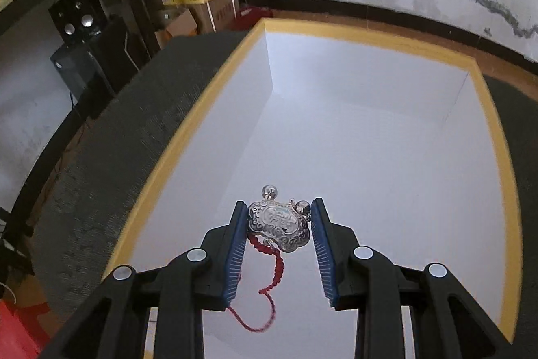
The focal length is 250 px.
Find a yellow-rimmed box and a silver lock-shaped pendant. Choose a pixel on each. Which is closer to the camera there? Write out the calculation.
Yellow-rimmed box: pixel (357, 44), depth ~ 23.5 cm
Silver lock-shaped pendant: pixel (278, 225), depth ~ 11.1 cm
Comparison: 11.1 < 23.5
Answer: silver lock-shaped pendant
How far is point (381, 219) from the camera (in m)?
0.216
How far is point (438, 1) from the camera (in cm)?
106.6
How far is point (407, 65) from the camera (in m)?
0.230
